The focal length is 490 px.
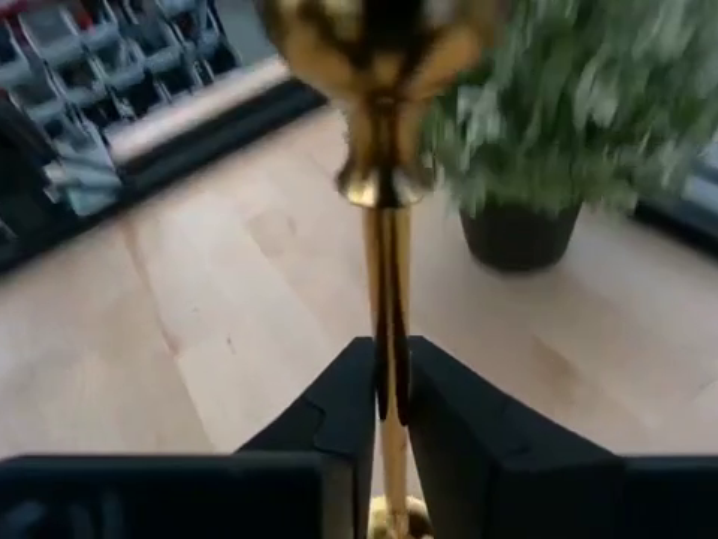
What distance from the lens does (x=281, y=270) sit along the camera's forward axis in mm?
362

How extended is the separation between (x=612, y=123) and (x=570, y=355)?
13.8 centimetres

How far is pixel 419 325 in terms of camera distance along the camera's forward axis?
0.988ft

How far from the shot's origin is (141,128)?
579 mm

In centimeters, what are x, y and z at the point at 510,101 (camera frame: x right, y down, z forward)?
(5.6, -6.2, 18.2)

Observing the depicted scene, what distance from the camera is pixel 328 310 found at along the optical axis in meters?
0.325

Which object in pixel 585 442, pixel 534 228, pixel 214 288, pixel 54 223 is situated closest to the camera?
pixel 585 442

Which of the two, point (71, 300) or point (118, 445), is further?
point (71, 300)

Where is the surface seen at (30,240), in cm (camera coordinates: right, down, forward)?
(-30.8, -2.7, 43.9)

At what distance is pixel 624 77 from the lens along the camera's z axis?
0.552ft

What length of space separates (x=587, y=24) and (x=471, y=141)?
0.053 metres

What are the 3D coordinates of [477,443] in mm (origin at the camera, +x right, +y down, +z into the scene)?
(15, 22, 62)

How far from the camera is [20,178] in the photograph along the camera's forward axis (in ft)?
1.346

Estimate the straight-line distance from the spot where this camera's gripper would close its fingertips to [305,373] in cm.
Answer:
19.4

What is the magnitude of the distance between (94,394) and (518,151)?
0.301 m

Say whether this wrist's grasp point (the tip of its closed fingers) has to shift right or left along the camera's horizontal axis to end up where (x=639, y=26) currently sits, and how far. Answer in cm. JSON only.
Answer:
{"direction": "right", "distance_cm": 8.7}

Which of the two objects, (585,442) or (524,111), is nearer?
(585,442)

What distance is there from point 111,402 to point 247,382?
0.096 metres

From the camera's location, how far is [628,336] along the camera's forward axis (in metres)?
0.268

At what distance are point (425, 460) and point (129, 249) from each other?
405 mm

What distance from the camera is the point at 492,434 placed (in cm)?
6.3

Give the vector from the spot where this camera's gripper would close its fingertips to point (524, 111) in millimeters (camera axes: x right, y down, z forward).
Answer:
(55, -78, 73)

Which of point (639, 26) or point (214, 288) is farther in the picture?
point (214, 288)

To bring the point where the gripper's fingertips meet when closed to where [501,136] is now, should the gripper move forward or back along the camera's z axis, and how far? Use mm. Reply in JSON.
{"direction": "forward", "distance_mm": 75}

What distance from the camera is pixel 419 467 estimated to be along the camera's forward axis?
9.2 cm

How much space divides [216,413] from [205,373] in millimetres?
32

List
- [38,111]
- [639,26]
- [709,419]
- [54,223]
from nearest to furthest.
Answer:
1. [639,26]
2. [709,419]
3. [54,223]
4. [38,111]
